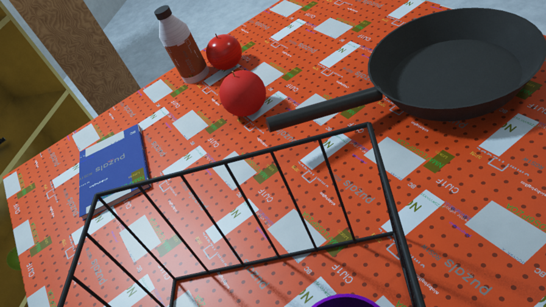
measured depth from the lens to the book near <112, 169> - 78 centimetres
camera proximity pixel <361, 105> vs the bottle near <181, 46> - pixel <361, 105>
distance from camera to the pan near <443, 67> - 70 centimetres
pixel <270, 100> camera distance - 79 centimetres
